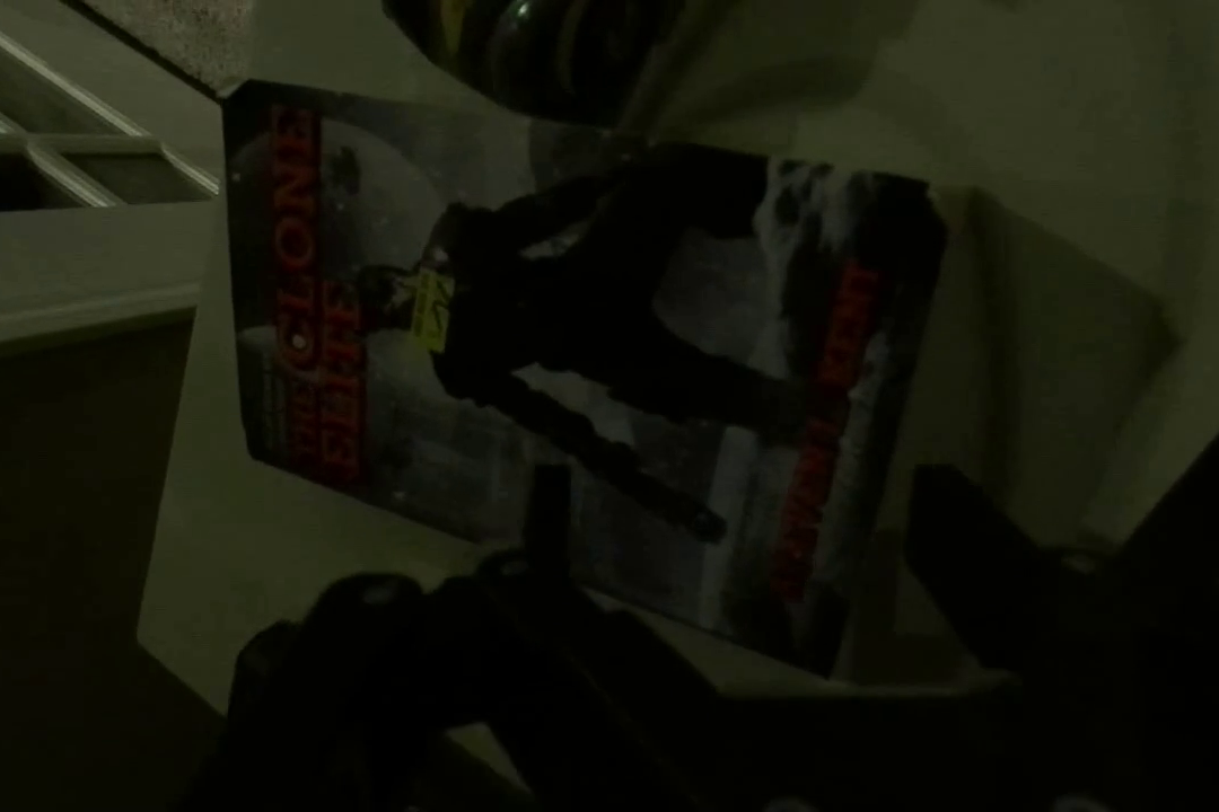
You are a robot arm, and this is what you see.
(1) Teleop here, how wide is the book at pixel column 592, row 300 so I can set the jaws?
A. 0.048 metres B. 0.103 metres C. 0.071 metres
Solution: B. 0.103 metres
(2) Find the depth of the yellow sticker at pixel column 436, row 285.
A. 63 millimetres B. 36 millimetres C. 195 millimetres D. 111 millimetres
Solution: C. 195 millimetres
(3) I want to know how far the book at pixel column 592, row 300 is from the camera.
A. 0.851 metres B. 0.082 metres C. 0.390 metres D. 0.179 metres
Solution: D. 0.179 metres
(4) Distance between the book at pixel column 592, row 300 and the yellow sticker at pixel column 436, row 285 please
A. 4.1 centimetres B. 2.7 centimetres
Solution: A. 4.1 centimetres
